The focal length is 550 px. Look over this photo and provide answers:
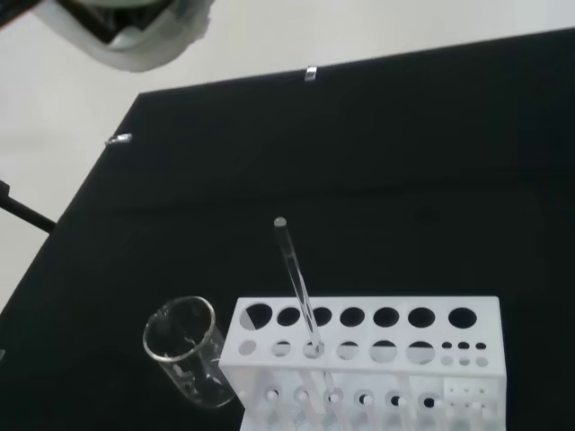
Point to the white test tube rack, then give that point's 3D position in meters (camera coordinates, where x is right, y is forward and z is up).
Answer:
[368, 359], at (0.061, 0.430, -0.112)

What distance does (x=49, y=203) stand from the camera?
208.3cm

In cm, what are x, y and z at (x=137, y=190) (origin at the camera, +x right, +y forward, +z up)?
(-23.1, 83.3, 3.8)

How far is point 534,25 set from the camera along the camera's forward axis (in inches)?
40.57

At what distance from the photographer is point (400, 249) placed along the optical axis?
62.3 cm

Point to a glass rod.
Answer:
[298, 284]

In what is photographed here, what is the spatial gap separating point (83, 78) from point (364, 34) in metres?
1.42

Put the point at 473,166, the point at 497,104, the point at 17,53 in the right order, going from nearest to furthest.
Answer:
the point at 473,166
the point at 497,104
the point at 17,53

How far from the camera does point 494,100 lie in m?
0.78

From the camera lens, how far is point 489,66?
840 millimetres

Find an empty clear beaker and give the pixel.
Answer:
[187,352]

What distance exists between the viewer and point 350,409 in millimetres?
491

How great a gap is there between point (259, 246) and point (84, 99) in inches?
71.52

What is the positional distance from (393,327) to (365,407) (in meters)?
0.09

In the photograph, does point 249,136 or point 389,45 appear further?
point 389,45

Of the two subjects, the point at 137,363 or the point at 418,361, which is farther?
the point at 137,363

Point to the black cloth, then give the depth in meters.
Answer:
(403,162), 0.730 meters

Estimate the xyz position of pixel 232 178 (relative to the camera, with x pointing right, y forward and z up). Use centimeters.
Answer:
(-8.5, 79.8, 5.5)

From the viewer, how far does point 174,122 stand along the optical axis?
956 mm

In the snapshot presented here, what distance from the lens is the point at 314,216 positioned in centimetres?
69.6

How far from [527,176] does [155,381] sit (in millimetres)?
483
